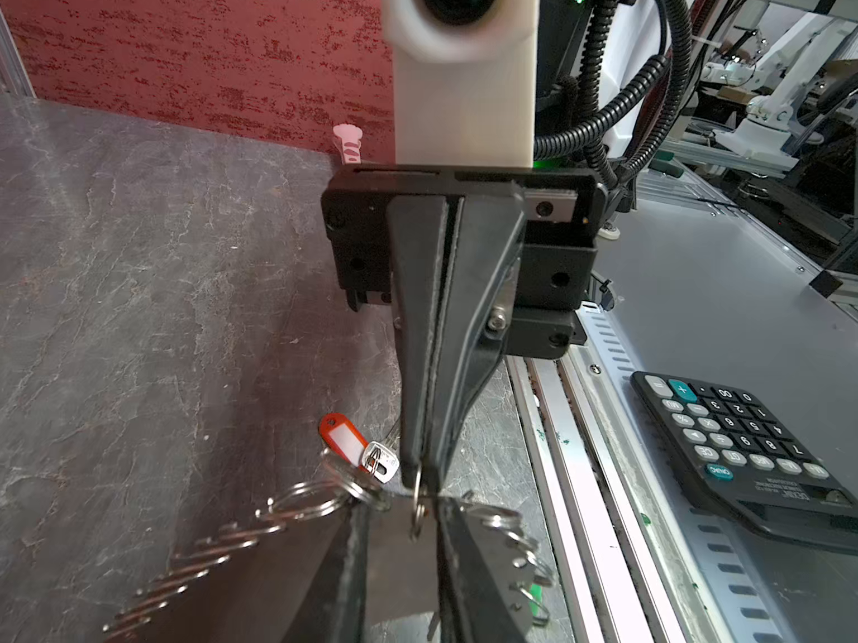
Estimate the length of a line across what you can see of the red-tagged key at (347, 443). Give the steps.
True size ≈ 3.8 cm
Opposite edges: (324, 416), (361, 458)
Size in pixels = √((361 − 324)² + (458 − 416)²) = 56 px
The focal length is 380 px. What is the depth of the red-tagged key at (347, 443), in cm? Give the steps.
Distance = focal length × true size / size in pixels = 380 × 3.8 / 56 = 25.8 cm
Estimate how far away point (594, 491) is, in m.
0.265
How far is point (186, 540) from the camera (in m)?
0.202
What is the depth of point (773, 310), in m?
0.488
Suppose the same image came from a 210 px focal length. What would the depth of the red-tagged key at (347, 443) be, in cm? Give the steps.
Distance = focal length × true size / size in pixels = 210 × 3.8 / 56 = 14.2 cm
